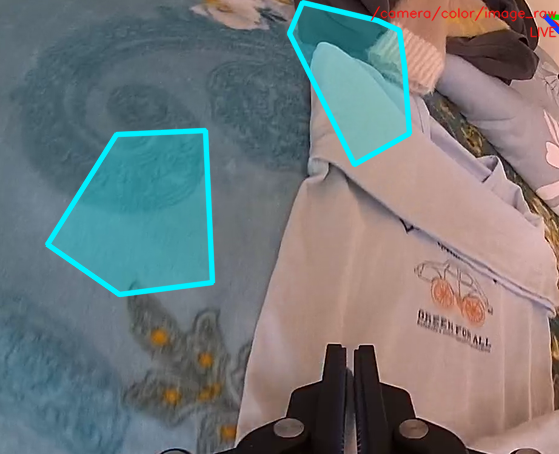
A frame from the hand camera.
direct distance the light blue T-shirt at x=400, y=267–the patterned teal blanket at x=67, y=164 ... 23cm
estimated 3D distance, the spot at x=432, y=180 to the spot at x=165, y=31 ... 27cm
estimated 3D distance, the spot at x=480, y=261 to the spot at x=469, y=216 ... 5cm
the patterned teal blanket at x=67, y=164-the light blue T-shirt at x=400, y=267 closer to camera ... The patterned teal blanket
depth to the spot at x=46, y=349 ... 14cm
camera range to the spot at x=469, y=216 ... 32cm
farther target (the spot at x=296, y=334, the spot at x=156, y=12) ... The spot at x=156, y=12
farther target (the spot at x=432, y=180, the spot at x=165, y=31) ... The spot at x=432, y=180
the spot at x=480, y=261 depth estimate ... 30cm
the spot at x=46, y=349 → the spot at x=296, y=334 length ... 13cm
